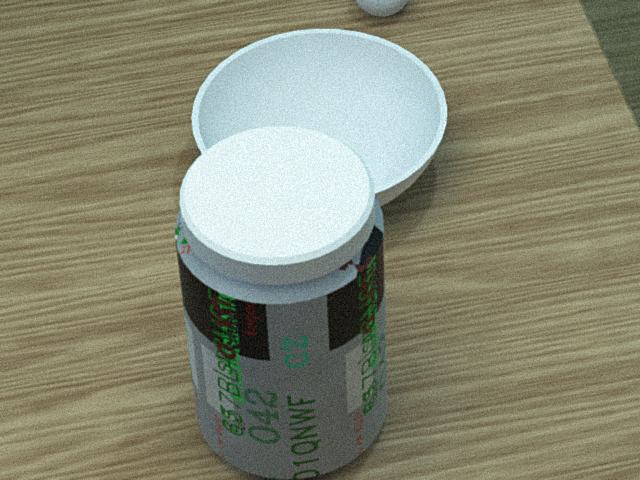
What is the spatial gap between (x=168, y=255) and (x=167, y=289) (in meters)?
0.02

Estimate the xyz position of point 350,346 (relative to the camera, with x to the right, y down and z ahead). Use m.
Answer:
(0.012, 0.041, 0.859)

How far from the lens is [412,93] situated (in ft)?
3.39

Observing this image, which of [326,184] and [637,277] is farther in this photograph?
[637,277]

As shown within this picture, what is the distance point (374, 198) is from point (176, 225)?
3.11 inches

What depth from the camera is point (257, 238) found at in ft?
2.70

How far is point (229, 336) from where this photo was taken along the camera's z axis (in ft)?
2.78

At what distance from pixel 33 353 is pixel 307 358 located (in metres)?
0.17

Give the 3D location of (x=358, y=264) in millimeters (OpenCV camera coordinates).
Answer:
(15, 9, 836)

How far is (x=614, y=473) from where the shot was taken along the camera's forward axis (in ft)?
2.98

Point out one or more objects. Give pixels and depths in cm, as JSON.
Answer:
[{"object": "bowl", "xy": [331, 99], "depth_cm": 105.4}]

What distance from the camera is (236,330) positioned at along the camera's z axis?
84.3 centimetres

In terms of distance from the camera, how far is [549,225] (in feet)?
3.30

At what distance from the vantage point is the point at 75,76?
108.8 cm

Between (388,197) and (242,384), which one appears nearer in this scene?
(242,384)

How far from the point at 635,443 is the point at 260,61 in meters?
0.27

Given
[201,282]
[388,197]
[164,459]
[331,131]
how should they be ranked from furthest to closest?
[331,131]
[388,197]
[164,459]
[201,282]

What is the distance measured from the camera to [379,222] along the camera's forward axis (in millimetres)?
852
